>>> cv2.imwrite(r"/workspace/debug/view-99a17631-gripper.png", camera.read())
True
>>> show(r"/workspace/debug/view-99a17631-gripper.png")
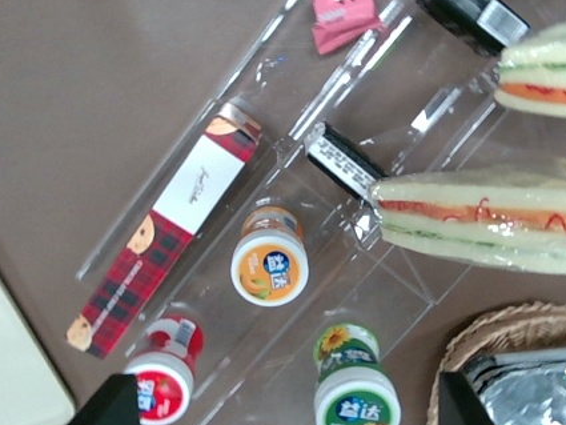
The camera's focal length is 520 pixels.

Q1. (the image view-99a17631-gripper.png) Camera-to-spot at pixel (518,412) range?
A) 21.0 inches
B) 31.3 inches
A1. A)

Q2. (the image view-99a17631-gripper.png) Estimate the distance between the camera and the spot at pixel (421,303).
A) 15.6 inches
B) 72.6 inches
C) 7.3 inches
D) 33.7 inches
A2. A)

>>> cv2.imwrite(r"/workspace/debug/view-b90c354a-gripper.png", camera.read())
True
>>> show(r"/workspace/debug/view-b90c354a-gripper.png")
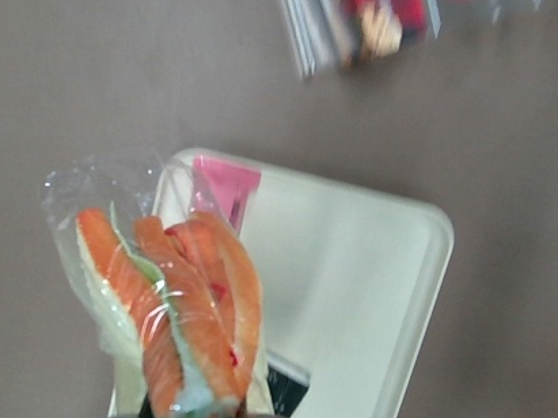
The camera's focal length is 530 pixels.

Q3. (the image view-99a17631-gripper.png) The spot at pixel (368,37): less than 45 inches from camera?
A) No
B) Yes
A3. B)

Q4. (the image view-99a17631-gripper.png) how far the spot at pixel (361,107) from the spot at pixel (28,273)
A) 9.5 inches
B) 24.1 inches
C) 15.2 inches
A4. C)

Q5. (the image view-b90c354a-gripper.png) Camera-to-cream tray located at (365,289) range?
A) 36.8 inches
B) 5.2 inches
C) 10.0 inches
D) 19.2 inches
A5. D)

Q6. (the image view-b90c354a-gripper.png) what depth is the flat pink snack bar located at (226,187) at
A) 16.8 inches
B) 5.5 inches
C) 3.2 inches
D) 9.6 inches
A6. A)

